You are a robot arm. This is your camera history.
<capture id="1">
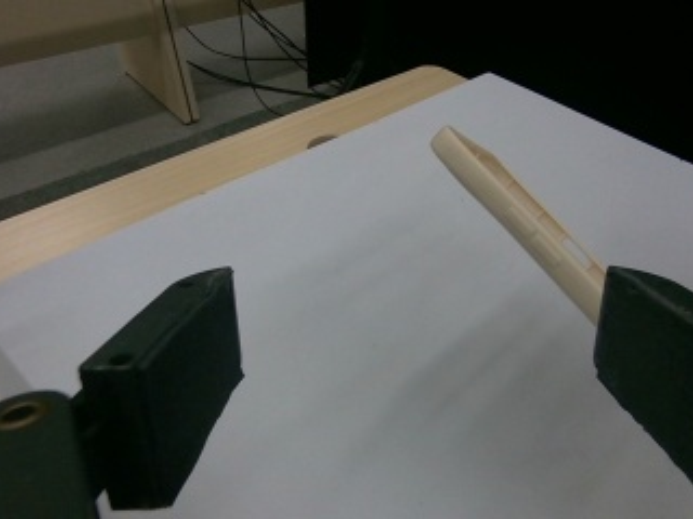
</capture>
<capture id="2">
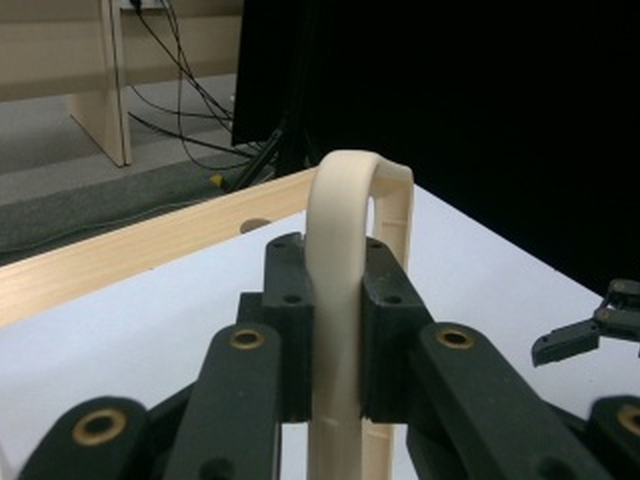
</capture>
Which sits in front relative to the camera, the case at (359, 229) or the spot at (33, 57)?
the case at (359, 229)

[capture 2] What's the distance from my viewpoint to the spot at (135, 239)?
19 inches

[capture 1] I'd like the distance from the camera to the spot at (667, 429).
3 inches

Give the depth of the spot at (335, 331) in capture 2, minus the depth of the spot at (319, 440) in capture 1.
-7 inches

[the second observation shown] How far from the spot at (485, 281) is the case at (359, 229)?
18 inches

